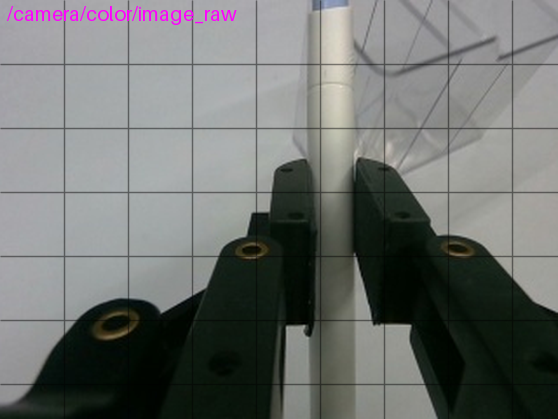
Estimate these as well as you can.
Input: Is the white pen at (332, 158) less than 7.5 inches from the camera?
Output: yes
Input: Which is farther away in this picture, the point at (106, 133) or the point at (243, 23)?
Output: point at (243, 23)
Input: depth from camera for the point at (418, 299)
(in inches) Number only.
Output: 3.0
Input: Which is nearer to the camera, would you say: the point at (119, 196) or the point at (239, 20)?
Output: point at (119, 196)
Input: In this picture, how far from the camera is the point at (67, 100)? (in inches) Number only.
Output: 10.5
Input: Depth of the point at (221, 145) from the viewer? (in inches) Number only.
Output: 10.0
